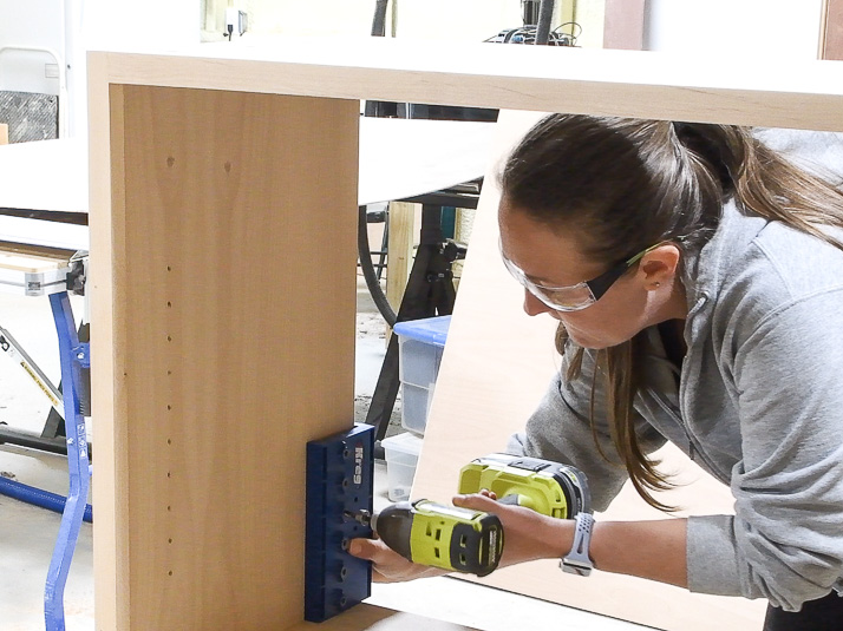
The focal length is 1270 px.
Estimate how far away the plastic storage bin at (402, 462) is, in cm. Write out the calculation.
Edge pixels: (401, 433), (408, 499)
True size ≈ 16.7 cm
Size in pixels = √((408 - 401)² + (499 - 433)²) = 66 px
Distance = focal length · true size / size in pixels = 1270 · 16.7 / 66 = 321.3 cm
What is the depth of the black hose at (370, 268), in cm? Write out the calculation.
Edge pixels: (359, 206), (392, 327)
True size ≈ 41.0 cm
Size in pixels = √((392 - 359)² + (327 - 206)²) = 125 px
Distance = focal length · true size / size in pixels = 1270 · 41.0 / 125 = 416.6 cm
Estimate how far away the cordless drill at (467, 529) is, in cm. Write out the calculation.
Edge pixels: (403, 557), (574, 467)
True size ≈ 17.8 cm
Size in pixels = √((574 - 403)² + (557 - 467)²) = 193 px
Distance = focal length · true size / size in pixels = 1270 · 17.8 / 193 = 117.1 cm
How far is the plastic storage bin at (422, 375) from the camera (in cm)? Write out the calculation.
Edge pixels: (435, 317), (409, 432)
True size ≈ 29.7 cm
Size in pixels = √((435 - 409)² + (432 - 317)²) = 118 px
Distance = focal length · true size / size in pixels = 1270 · 29.7 / 118 = 319.7 cm
